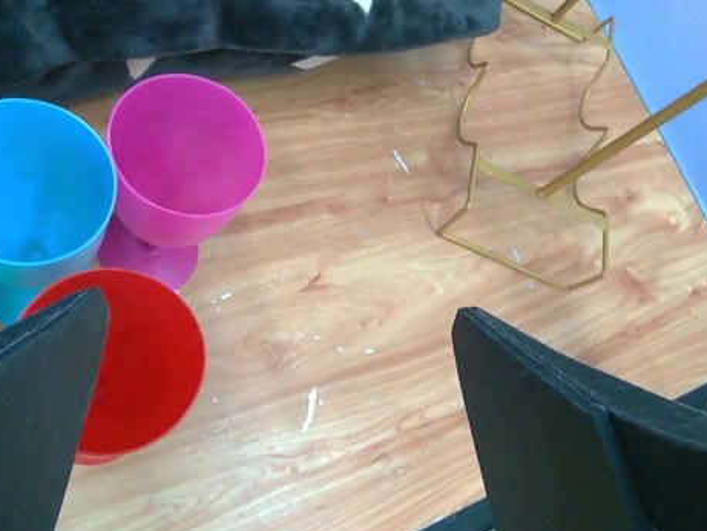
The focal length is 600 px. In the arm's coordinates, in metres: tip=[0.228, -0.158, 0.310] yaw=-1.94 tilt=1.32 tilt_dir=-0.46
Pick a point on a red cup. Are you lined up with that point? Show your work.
Red cup: at (154, 362)
Spot straight below the gripper: (180, 401)
Gap right in the image ≈ -0.009 m
Gap up in the image ≈ 0.026 m
Image right, in the arm's axes = (cos(yaw), sin(yaw)) = (cos(-1.94), sin(-1.94)) = (-0.361, -0.933)
Image up, in the arm's axes = (-sin(yaw), cos(yaw)) = (0.933, -0.361)
Move = gap right * image right + gap up * image up = -0.009 * (-0.361, -0.933) + 0.026 * (0.933, -0.361) = (0.028, -0.001) m
New position = tip + move = (0.228, -0.158) + (0.028, -0.001) = (0.256, -0.159) m
Length of the move = sqrt(0.028^2 + (-0.001)^2) = 0.028 m
Lined up (within 0.02 m)? 0.028 >= 0.02, so no
